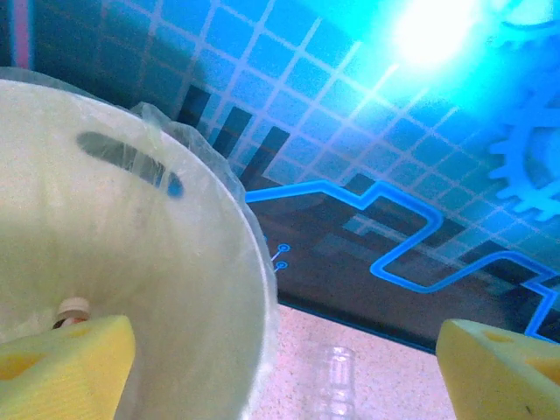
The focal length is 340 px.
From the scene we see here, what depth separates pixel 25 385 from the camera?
0.059m

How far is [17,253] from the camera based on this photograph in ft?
1.025

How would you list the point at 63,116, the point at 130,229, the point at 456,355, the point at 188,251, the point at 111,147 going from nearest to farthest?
the point at 456,355, the point at 63,116, the point at 111,147, the point at 188,251, the point at 130,229

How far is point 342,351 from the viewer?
0.504m

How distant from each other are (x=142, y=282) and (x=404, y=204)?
307 millimetres

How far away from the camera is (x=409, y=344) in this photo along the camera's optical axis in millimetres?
673

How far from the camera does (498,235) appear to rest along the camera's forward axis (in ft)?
1.430

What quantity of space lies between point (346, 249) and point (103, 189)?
317 mm

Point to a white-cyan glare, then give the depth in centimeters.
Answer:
[430, 31], 26.4 centimeters

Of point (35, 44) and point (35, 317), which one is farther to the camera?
point (35, 317)

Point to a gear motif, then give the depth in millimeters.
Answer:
(524, 167), 354 millimeters

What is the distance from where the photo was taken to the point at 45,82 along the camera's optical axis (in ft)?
0.739

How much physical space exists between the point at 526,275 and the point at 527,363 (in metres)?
0.535

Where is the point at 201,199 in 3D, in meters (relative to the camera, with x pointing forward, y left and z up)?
(0.259, 0.060, 0.007)

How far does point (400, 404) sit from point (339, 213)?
38.7cm

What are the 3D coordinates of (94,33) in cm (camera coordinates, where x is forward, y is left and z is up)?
(28.2, 15.5, 14.7)

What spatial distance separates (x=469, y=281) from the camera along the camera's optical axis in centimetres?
51.6

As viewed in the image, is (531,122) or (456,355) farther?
(531,122)

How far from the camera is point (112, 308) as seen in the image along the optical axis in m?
0.392
